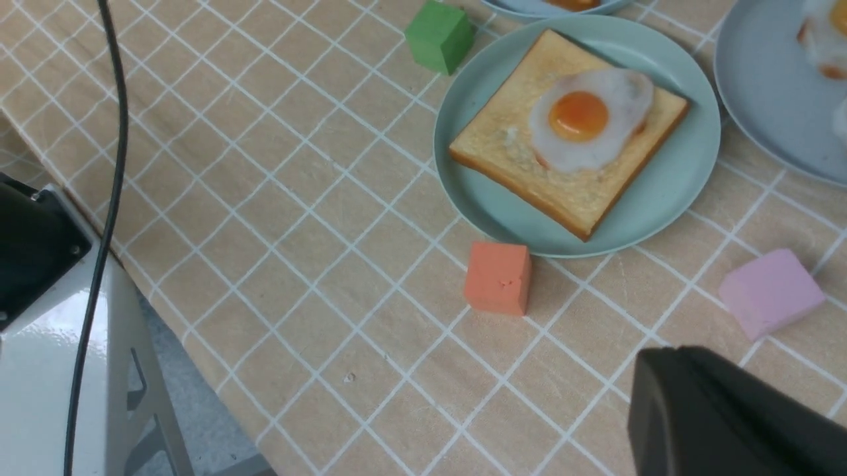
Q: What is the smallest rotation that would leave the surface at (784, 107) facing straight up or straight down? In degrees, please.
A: 1
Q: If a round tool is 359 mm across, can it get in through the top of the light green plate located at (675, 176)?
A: No.
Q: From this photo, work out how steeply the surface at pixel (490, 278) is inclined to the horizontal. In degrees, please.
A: 2
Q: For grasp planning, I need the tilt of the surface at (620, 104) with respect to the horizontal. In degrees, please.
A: 6
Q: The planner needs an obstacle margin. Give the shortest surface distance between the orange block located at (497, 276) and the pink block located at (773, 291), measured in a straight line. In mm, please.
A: 106
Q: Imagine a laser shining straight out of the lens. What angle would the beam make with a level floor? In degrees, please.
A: 63
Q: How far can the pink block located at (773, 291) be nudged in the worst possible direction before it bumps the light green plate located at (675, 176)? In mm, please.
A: 49
